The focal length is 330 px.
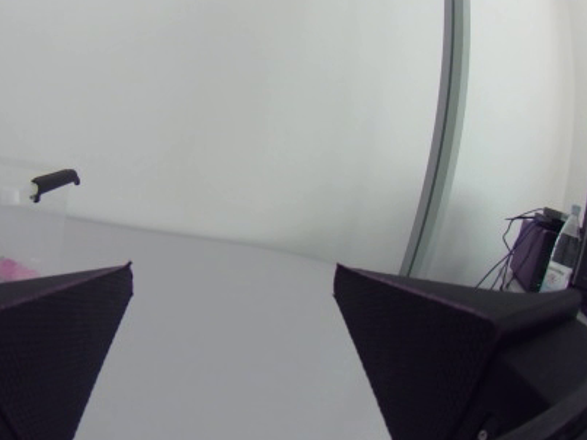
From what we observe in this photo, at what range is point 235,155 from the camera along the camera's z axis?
76.9 centimetres

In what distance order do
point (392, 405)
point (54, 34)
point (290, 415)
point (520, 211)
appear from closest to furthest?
point (392, 405), point (290, 415), point (54, 34), point (520, 211)

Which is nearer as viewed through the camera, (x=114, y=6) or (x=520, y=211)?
(x=114, y=6)

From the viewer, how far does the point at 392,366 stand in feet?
0.243

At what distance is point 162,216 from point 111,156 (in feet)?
0.625

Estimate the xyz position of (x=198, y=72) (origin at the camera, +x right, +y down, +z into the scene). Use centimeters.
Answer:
(-21.1, -34.1, 68.6)

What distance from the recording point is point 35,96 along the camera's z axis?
569 millimetres

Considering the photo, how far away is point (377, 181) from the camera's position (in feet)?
3.007

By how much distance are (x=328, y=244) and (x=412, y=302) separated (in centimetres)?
85.3

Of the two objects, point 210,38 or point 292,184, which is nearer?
point 210,38

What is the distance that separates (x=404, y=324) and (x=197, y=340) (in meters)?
0.374

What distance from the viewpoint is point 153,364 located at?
1.048ft

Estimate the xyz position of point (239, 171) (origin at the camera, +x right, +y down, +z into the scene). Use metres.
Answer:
(-0.129, -0.117, 0.783)

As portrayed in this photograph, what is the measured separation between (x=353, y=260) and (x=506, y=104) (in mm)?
875

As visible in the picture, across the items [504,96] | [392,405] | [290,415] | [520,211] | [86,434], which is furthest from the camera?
[520,211]

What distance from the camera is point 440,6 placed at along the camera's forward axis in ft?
2.737

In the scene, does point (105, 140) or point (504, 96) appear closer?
point (105, 140)

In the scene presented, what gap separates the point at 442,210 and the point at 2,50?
1.131 m

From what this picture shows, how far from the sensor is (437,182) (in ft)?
2.290

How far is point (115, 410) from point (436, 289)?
0.300m

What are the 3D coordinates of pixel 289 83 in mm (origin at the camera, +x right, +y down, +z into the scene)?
(-4, -330, 762)

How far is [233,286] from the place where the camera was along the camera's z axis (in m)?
0.571

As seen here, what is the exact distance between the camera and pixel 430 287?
0.070 meters
